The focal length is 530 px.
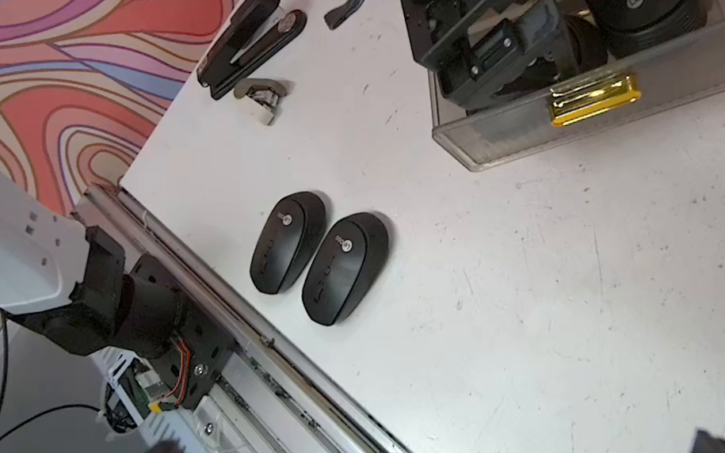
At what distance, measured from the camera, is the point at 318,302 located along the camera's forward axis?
0.48 metres

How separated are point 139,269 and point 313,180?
23.1 centimetres

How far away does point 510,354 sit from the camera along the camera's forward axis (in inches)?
15.14

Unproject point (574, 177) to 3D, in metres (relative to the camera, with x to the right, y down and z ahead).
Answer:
(0.167, -0.036, 0.397)

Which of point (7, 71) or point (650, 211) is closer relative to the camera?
point (650, 211)

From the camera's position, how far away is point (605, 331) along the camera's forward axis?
1.149 feet

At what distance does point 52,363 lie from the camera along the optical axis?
0.69 meters

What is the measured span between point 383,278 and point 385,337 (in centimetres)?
4.8

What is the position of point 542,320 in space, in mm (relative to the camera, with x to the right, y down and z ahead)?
(131, 63, 378)

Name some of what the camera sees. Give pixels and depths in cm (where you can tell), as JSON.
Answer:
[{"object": "table mice", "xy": [345, 268], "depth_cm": 46.6}, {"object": "smoky plastic drawer", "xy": [681, 104]}]

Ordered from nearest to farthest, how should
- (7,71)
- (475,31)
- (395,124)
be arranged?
1. (475,31)
2. (395,124)
3. (7,71)

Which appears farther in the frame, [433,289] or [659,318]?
[433,289]

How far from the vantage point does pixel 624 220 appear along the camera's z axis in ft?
1.20

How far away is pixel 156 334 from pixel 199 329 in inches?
1.47

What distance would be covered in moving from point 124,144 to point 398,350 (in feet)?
1.83

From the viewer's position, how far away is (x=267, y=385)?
0.51 meters

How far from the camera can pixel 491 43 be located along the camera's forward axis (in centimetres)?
26.2

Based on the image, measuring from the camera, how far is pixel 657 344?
0.33 meters
